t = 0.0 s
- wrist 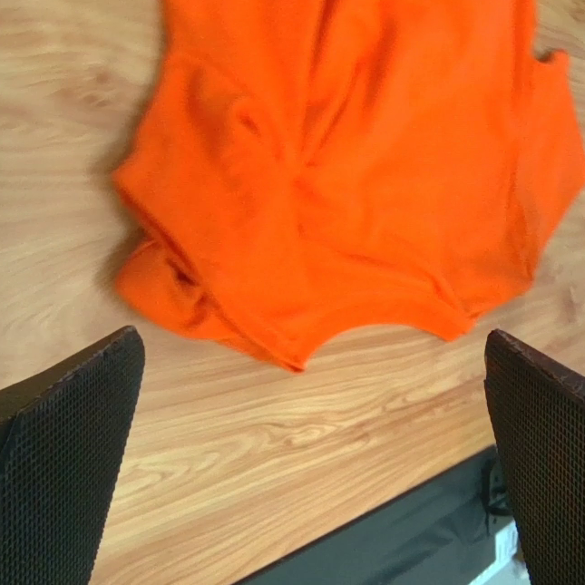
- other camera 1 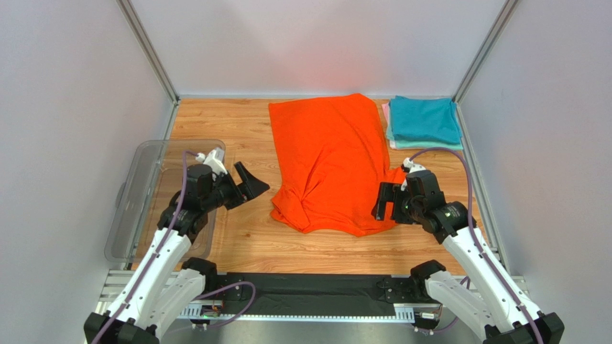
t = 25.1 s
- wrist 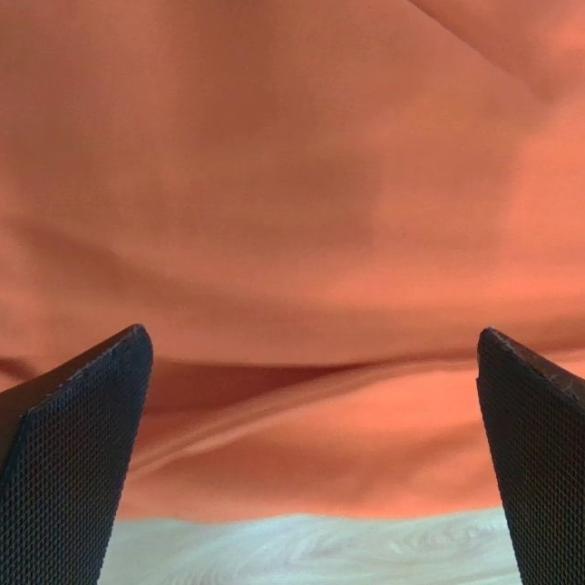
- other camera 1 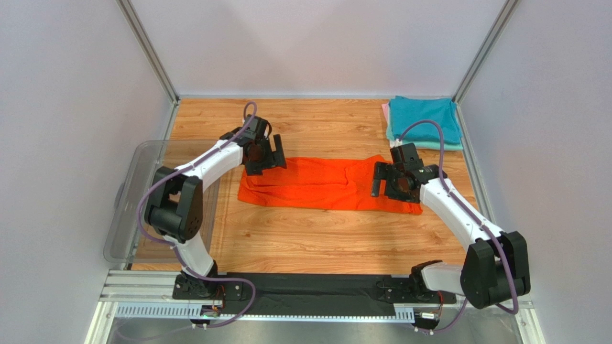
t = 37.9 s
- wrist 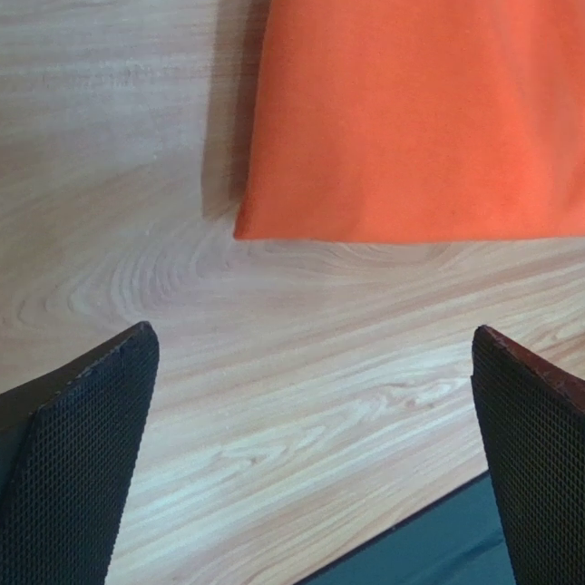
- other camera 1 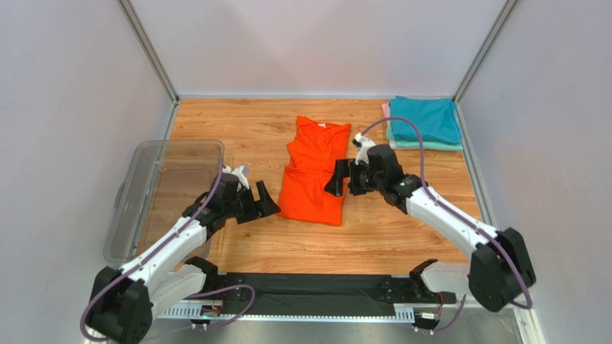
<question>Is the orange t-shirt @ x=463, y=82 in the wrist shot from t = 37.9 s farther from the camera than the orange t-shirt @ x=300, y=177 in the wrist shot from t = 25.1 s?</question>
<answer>yes</answer>
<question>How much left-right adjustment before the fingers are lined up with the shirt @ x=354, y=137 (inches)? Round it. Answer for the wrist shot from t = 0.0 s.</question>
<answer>right by 1</answer>
